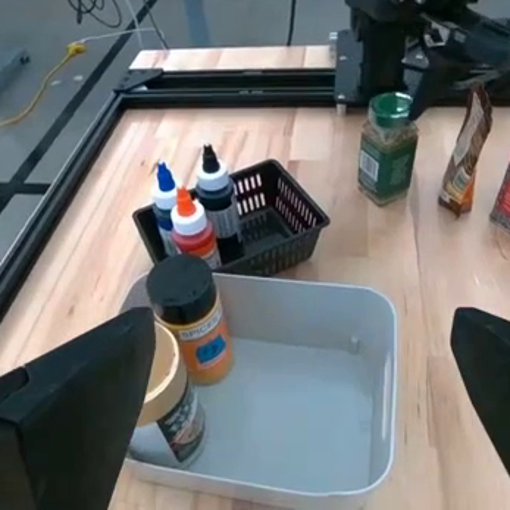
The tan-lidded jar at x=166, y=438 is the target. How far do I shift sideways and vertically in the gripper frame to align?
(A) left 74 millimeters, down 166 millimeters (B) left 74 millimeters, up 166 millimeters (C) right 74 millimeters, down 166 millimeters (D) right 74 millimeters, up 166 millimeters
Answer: A
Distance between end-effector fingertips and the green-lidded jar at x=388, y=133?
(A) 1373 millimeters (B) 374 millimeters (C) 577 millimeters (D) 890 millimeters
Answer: B
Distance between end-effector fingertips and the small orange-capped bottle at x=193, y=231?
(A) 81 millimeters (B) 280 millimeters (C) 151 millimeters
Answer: B
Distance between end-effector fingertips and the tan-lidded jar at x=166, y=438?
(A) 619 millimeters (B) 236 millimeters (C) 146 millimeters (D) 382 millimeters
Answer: B
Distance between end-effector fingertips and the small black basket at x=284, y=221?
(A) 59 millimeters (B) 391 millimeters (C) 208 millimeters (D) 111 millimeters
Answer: B
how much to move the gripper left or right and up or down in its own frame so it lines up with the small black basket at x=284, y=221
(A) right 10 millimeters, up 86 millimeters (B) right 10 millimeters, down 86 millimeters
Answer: B
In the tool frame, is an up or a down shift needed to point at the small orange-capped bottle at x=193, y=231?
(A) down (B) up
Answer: A
